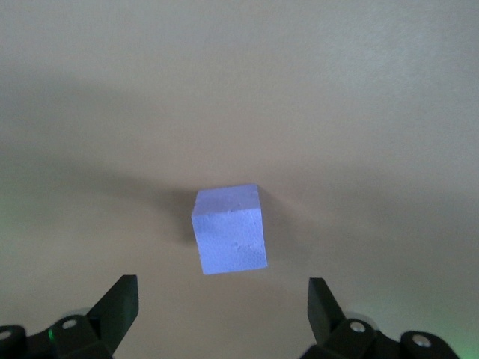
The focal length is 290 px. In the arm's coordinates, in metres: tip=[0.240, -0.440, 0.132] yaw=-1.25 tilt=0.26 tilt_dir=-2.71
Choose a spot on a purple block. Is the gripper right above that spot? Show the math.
Purple block: at (227, 218)
Where the gripper would land: (226, 224)
Offset right in the image: about 0.001 m
Offset up in the image: about 0.006 m
Image right, in the arm's axes = (cos(yaw), sin(yaw)) = (cos(-1.25), sin(-1.25)) = (0.315, -0.949)
Image up, in the arm's axes = (-sin(yaw), cos(yaw)) = (0.949, 0.315)
Move = offset right * image right + offset up * image up = 0.001 * (0.315, -0.949) + 0.006 * (0.949, 0.315) = (0.006, 0.001) m
Goal = tip + move = (0.240, -0.440) + (0.006, 0.001) = (0.246, -0.439) m
Length of the move = sqrt(0.006^2 + 0.001^2) = 0.006 m
Lined up (within 0.02 m)? 0.006 < 0.02, so yes
